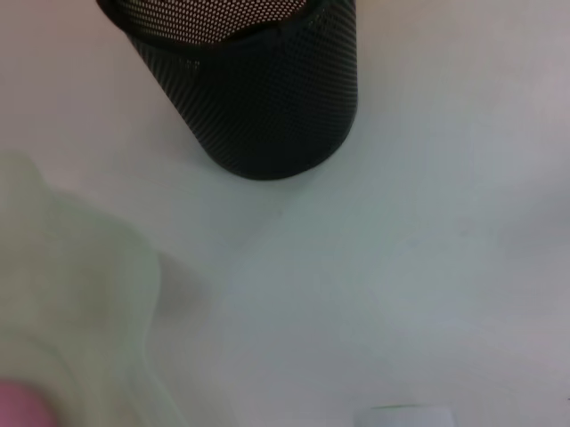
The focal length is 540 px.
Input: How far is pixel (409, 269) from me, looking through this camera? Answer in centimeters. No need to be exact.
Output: about 22 cm
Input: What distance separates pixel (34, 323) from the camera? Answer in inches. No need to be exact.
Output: about 9 in
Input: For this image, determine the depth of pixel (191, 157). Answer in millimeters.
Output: about 256 mm
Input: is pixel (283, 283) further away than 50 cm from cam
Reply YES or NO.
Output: NO
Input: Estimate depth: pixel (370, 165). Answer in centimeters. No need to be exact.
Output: about 24 cm
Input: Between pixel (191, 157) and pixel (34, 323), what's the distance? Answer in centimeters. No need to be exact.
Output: about 10 cm
